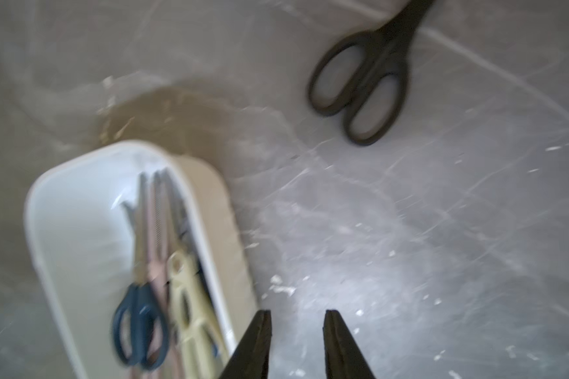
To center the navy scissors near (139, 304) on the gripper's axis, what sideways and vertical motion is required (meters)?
0.139 m to the left and 0.082 m down.
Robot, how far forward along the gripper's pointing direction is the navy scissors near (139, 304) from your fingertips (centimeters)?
7.4 cm.
